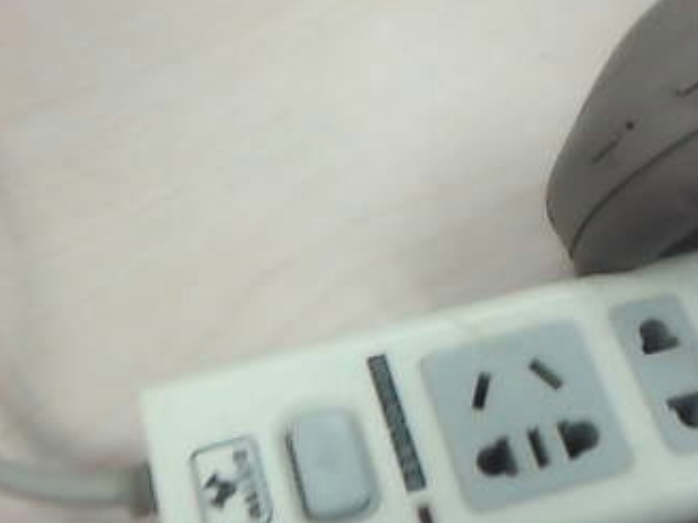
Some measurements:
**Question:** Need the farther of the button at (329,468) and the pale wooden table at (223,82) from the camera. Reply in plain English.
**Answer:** Between the button at (329,468) and the pale wooden table at (223,82), the one lying at greater depth is the pale wooden table.

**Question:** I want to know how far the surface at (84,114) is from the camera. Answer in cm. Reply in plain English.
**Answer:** The surface at (84,114) is at a depth of 26.8 centimetres.

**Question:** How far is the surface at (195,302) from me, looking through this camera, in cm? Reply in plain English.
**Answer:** Relative to the camera, the surface at (195,302) sits at a depth of 23.8 centimetres.

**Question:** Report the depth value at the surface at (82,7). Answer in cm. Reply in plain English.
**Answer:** Seen from the camera, the surface at (82,7) lies at a depth of 28.9 centimetres.

